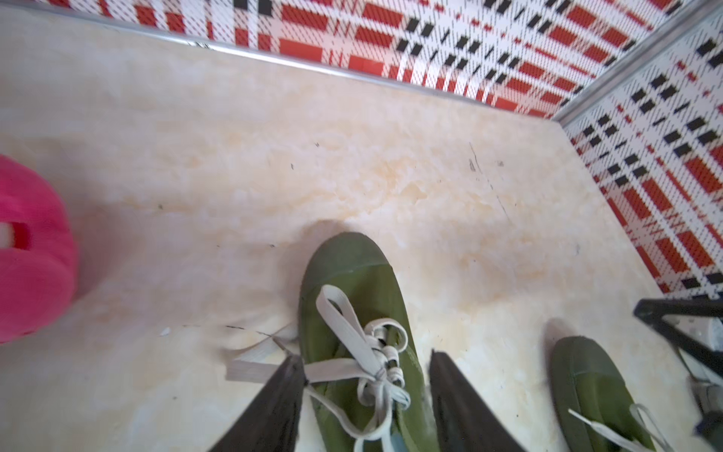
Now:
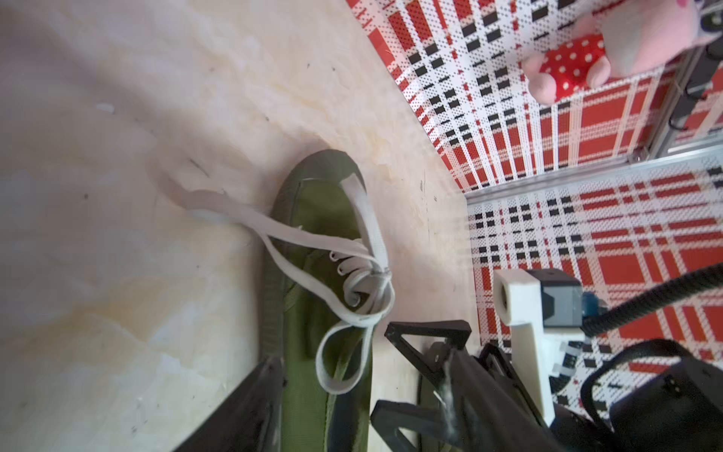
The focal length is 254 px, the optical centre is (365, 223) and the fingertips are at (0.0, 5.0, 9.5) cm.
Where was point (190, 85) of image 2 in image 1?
[208, 272]
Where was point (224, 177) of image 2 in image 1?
[256, 320]
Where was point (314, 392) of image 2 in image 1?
out of view
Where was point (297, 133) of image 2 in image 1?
[301, 235]
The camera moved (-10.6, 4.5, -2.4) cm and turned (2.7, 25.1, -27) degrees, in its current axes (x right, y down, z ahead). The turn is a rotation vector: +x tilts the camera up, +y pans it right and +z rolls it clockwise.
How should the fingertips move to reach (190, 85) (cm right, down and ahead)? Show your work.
Match in image 1: (208, 272)
Lens distortion: small
With the camera's turn undone = (208, 272) rotated by (-2.7, -25.1, 27) degrees = (-35, 158)
Shift in x = -35 - 190 = -225 px
Pixels from centre = -35 - 365 = -400 px
Depth = (focal length × move right - pixels from centre × move ahead) / shift = (254 × (-10.6) - (-400) × (-2.4)) / (-225) = (-2692.4 - 960) / (-225) = -3652.4 / (-225) = 16.2 cm
Right of the camera ≈ -11.2 cm
Down from the camera ≈ -8.3 cm
From the fingertips = (right, down, depth) - fingertips = (-11.2, -8.3, 16.2) - (0.0, 5.0, 9.5) = (-11.2, -13.3, 6.7) cm
Would closing now pinch that exact spot? no
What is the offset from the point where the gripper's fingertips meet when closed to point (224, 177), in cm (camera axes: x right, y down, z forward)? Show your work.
Match in image 1: (256, 320)
Lens distortion: small
With the camera's turn undone = (256, 320) rotated by (-2.7, -25.1, 27) degrees = (19, 257)
Shift in x = 19 - 224 = -205 px
Pixels from centre = 19 - 365 = -346 px
Depth = (focal length × move right - pixels from centre × move ahead) / shift = (254 × (-10.6) - (-346) × (-2.4)) / (-205) = (-2692.4 - 830.4) / (-205) = -3522.8 / (-205) = 17.2 cm
Right of the camera ≈ -9.5 cm
Down from the camera ≈ -2.9 cm
From the fingertips = (right, down, depth) - fingertips = (-9.5, -2.9, 17.2) - (0.0, 5.0, 9.5) = (-9.5, -7.9, 7.7) cm
Would closing now pinch that exact spot? no
